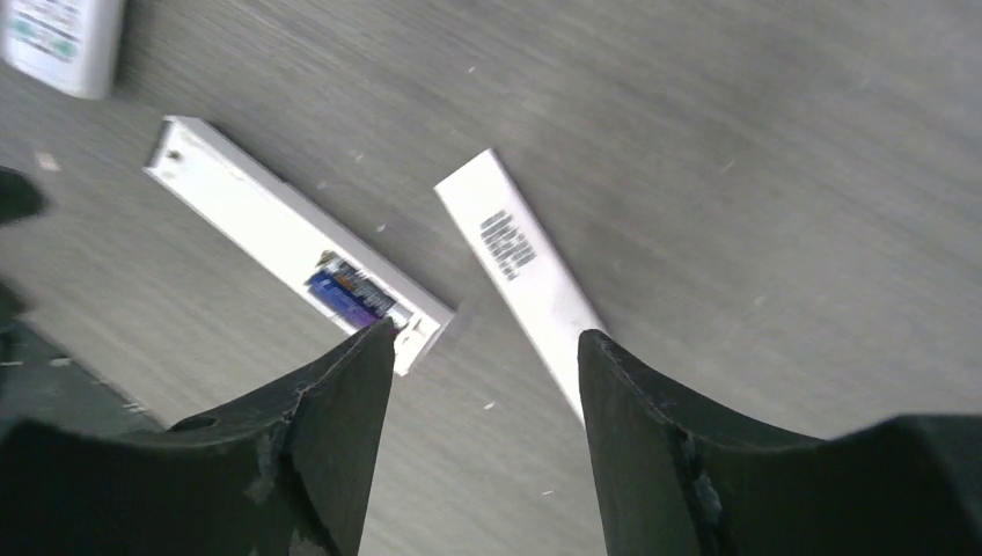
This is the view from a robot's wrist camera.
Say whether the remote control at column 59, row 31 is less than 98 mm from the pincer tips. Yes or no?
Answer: No.
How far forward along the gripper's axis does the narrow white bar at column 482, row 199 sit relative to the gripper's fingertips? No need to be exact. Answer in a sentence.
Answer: Along the tool axis, the narrow white bar at column 482, row 199 sits beyond the tool tip by 8 cm.
